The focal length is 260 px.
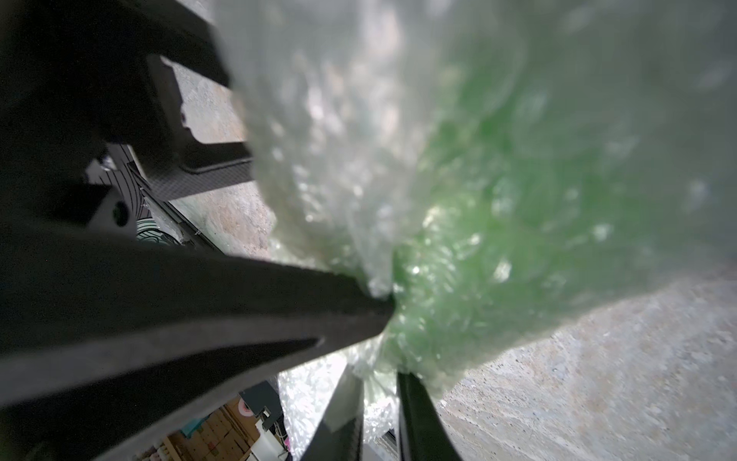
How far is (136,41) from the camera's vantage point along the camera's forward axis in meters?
0.073

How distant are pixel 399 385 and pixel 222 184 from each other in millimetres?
101

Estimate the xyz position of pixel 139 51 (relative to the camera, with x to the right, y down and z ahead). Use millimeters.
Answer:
(-68, -48, 75)

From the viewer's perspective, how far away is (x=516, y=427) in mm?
165

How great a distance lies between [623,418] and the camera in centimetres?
12.0

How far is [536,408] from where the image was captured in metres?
0.148

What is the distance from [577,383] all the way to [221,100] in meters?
0.292

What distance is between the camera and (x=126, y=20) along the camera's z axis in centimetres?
7.0

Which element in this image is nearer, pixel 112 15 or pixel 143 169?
pixel 112 15

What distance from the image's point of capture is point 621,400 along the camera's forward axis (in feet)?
0.382

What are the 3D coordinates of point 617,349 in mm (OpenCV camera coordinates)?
(101, 47, 108)

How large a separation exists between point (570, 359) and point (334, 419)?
118 mm

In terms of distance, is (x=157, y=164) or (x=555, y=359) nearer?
(x=157, y=164)

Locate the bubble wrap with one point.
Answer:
[318,119]

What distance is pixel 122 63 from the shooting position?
76mm

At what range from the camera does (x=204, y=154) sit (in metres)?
0.104

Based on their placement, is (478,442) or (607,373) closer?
(607,373)

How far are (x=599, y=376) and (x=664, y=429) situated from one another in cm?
2.9
